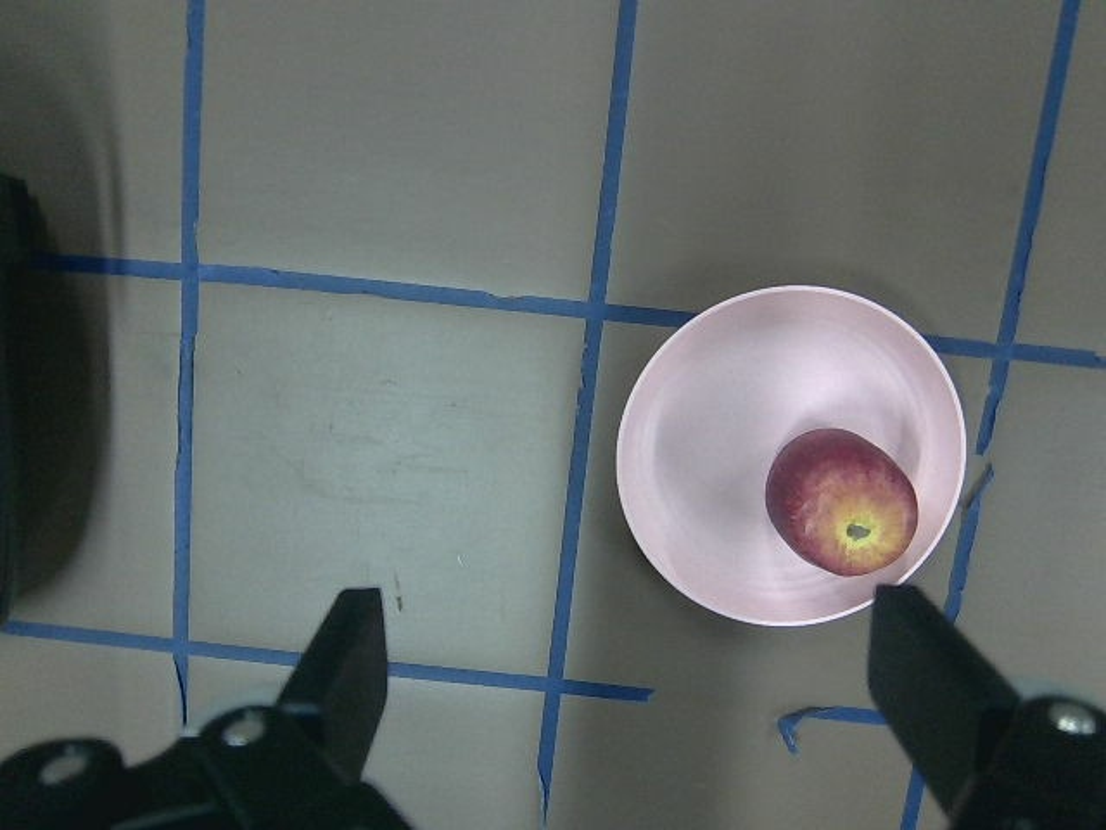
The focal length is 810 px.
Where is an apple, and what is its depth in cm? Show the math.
Position in the image: (839, 497)
Edges: (785, 447), (896, 558)
Size in pixels = sqrt((896 - 785)**2 + (558 - 447)**2) = 157 px
Real size ~ 8.2 cm
Distance = focal length * real size / size in pixels = 810 * 8.2 / 157 = 42.3 cm
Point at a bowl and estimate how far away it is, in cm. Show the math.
Position in the image: (773, 363)
Edges: (617, 455), (965, 455)
Size in pixels = 965 - 617 = 348 px
Real size ~ 19.6 cm
Distance = focal length * real size / size in pixels = 810 * 19.6 / 348 = 45.6 cm
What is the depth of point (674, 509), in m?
0.48
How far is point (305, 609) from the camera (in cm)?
50.4
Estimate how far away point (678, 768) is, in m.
0.52
